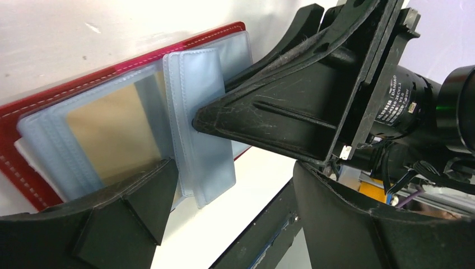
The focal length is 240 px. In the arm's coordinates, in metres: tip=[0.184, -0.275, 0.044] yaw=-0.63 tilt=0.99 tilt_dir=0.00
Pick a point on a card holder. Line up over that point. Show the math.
Card holder: pixel (192, 67)
Going straight down, the gripper lands at: (214, 156)
Error right in the image ~ -0.008 m
Error up in the image ~ 0.056 m
Image right, in the arm's axes = (cos(yaw), sin(yaw)) = (cos(-0.63), sin(-0.63)) = (0.808, -0.589)
Image up, in the arm's axes = (-sin(yaw), cos(yaw)) = (0.589, 0.808)
Move = error right * image right + error up * image up = -0.008 * (0.808, -0.589) + 0.056 * (0.589, 0.808) = (0.027, 0.050) m
Goal = tip + move = (0.184, -0.275) + (0.027, 0.050) = (0.211, -0.225) m
Distance to move = sqrt(0.027**2 + 0.050**2) = 0.057 m
Lined up to begin with (within 0.02 m)? 0.057 >= 0.02, so no
